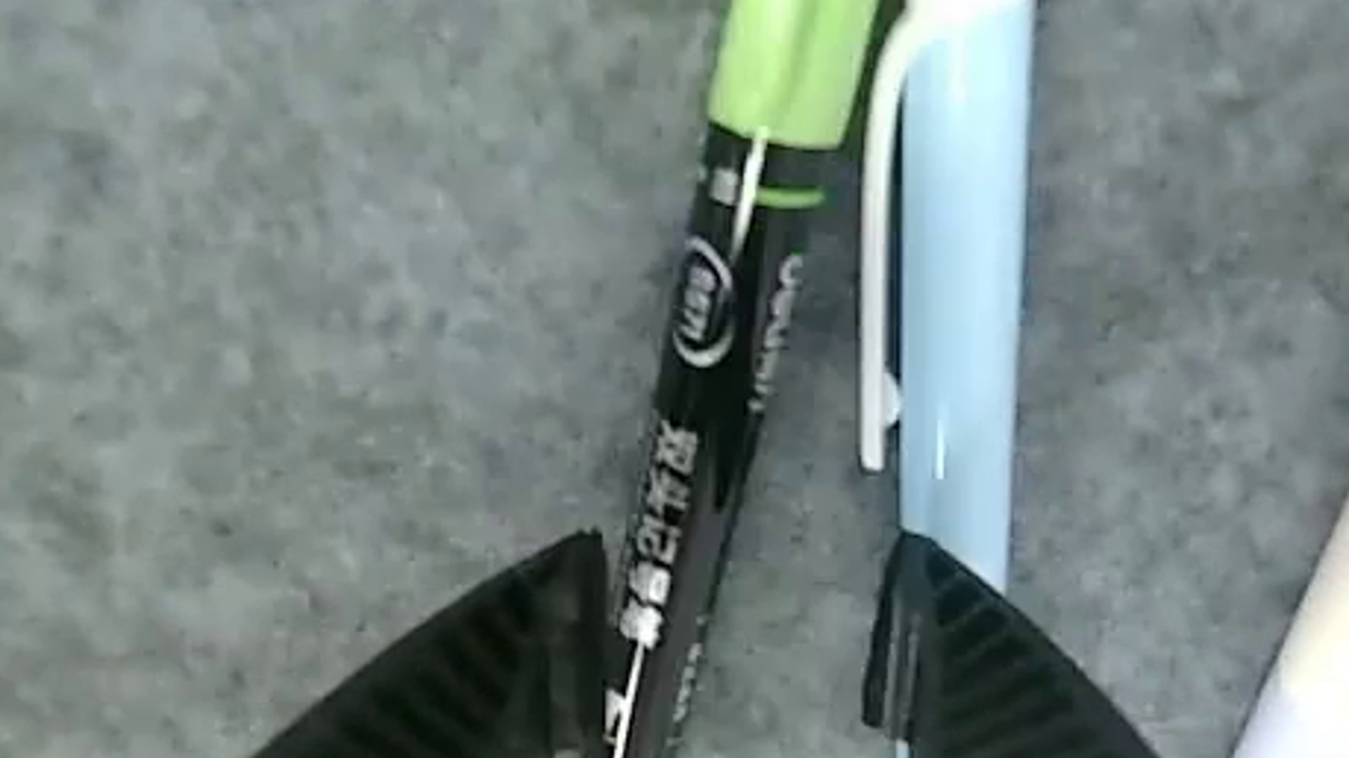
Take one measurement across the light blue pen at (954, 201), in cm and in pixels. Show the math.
Physical size ≈ 1.5 cm
Edges: (866, 198), (1025, 205)
Size in the image = √((1025 − 866)² + (205 − 198)²) = 159 px
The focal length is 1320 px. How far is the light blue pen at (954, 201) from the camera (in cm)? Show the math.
Distance from the camera = focal length × physical size ÷ size in the image = 1320 × 1.5 ÷ 159 = 12.5 cm
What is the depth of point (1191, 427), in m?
0.141
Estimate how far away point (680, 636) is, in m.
0.136
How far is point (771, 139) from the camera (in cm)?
11.6
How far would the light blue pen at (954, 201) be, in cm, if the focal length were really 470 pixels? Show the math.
Distance from the camera = focal length × physical size ÷ size in the image = 470 × 1.5 ÷ 159 = 4.4 cm
